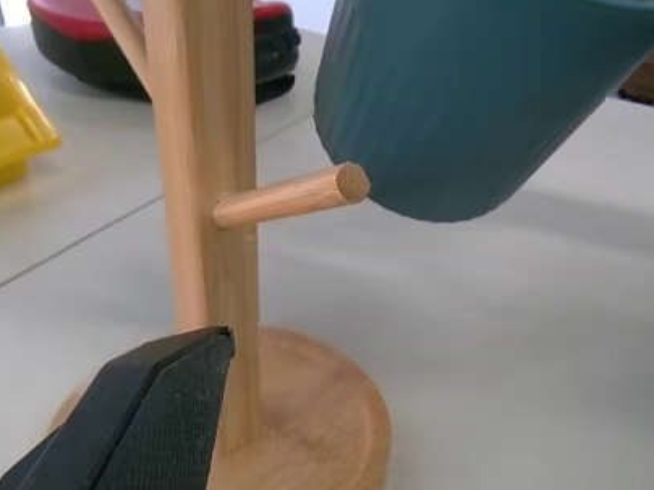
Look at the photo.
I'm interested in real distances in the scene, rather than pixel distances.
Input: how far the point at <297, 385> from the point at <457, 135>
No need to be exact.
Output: 15 cm
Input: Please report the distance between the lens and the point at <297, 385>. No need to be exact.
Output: 28 cm
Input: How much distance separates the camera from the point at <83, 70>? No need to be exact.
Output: 57 cm
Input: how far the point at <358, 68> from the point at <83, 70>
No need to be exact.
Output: 45 cm
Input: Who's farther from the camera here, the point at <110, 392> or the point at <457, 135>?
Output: the point at <457, 135>
